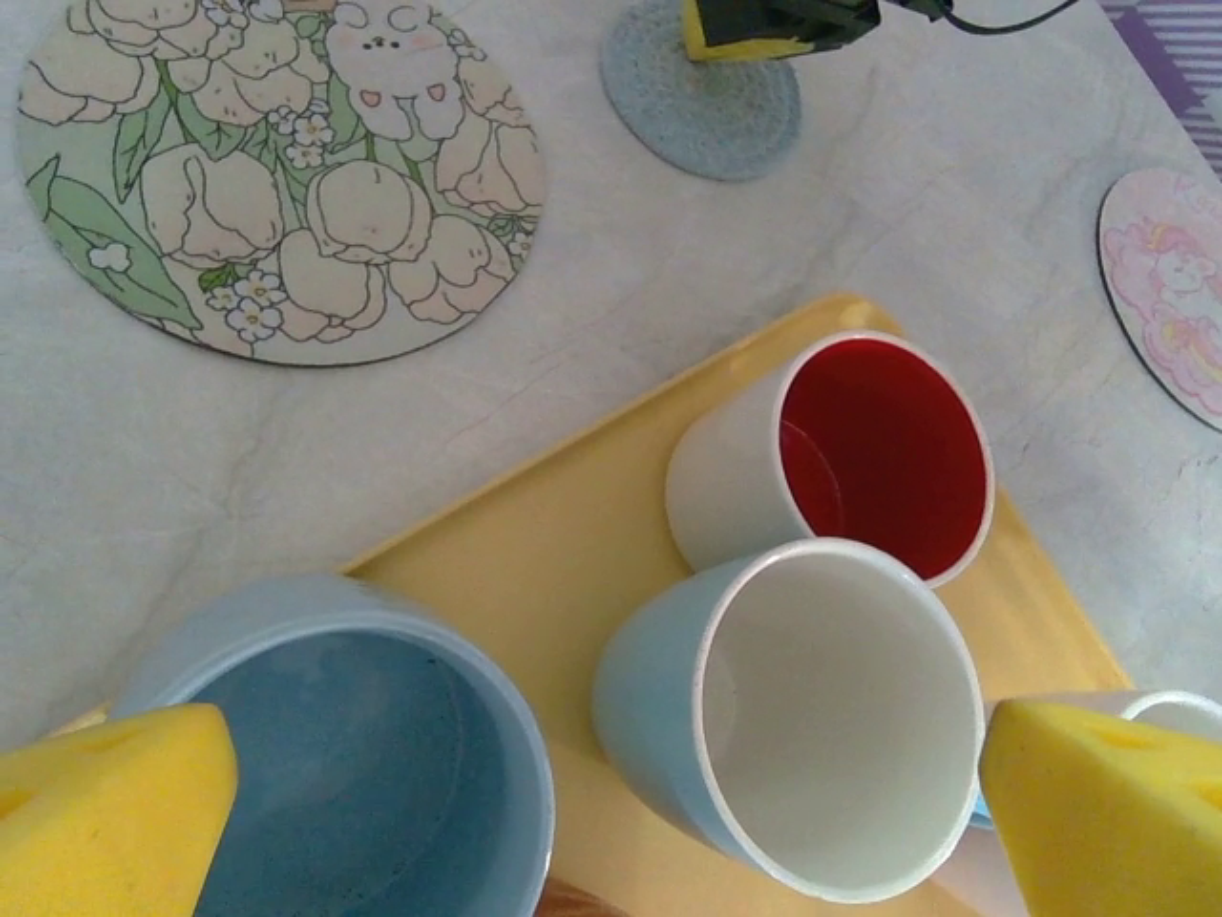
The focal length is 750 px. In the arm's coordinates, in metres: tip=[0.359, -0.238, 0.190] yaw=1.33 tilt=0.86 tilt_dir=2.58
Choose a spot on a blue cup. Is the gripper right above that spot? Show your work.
Blue cup: at (354, 767)
Spot straight below the gripper: (430, 735)
Offset right in the image ≈ -0.020 m
Offset up in the image ≈ -0.009 m
Image right, in the arm's axes = (cos(yaw), sin(yaw)) = (cos(1.33), sin(1.33)) = (0.238, 0.971)
Image up, in the arm's axes = (-sin(yaw), cos(yaw)) = (-0.971, 0.238)
Move = offset right × image right + offset up × image up = -0.020 × (0.238, 0.971) + (-0.009) × (-0.971, 0.238) = (0.004, -0.022) m
Target = tip + move = (0.359, -0.238) + (0.004, -0.022) = (0.363, -0.260) m
Length of the move = √(0.004² + (-0.022)²) = 0.022 m
Lined up (within 0.02 m)? 0.022 ≥ 0.02, so no
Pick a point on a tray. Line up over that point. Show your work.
Tray: at (506, 554)
Spot straight below the gripper: (430, 735)
Offset right in the image ≈ 0.024 m
Offset up in the image ≈ 0.058 m
Image right, in the arm's axes = (cos(yaw), sin(yaw)) = (cos(1.33), sin(1.33)) = (0.238, 0.971)
Image up, in the arm's axes = (-sin(yaw), cos(yaw)) = (-0.971, 0.238)
Move = offset right × image right + offset up × image up = 0.024 × (0.238, 0.971) + 0.058 × (-0.971, 0.238) = (-0.051, 0.037) m
Target = tip + move = (0.359, -0.238) + (-0.051, 0.037) = (0.308, -0.201) m
Length of the move = √((-0.051)² + 0.037²) = 0.063 m
Lined up before the move (within 0.02 m)? 0.063 ≥ 0.02, so no
